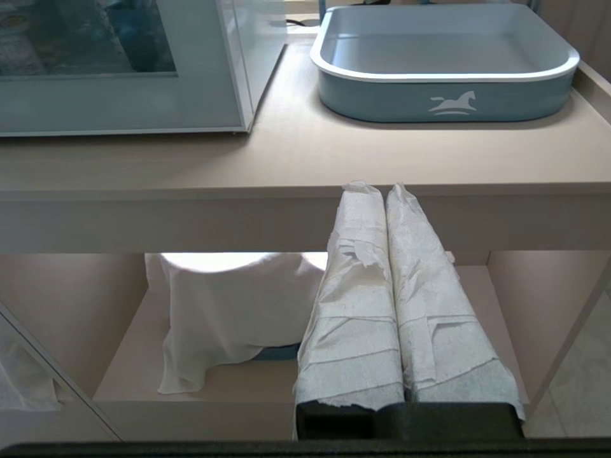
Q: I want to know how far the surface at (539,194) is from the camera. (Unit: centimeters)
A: 40.7
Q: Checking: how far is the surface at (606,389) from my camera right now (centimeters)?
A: 110.0
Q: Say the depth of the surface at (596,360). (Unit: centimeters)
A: 115.9
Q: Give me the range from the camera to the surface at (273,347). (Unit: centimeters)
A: 80.8
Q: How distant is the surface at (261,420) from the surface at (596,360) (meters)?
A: 1.018
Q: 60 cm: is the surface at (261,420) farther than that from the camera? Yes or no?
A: Yes.
